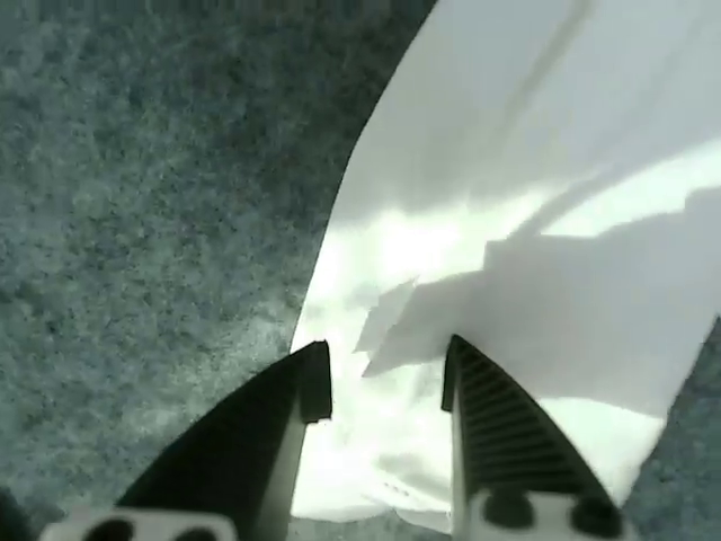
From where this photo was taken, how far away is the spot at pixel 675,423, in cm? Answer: 17.5 centimetres
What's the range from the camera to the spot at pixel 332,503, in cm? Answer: 18.3 centimetres
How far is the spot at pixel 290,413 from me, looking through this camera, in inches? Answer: 4.2 inches
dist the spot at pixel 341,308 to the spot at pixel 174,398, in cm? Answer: 6.9 centimetres
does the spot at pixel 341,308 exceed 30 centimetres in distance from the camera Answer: No
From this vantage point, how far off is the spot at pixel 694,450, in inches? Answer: 7.0 inches
